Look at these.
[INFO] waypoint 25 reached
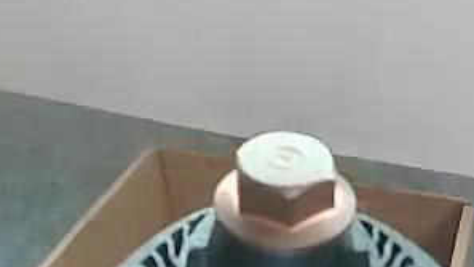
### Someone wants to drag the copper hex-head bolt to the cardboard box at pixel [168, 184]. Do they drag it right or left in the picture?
Left

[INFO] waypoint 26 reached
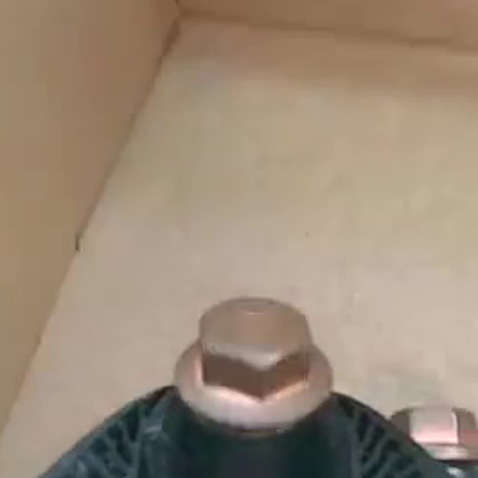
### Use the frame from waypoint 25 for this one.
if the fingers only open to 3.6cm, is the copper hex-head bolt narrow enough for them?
Yes

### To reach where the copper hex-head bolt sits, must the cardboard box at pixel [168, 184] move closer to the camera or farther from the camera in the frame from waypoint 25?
Closer

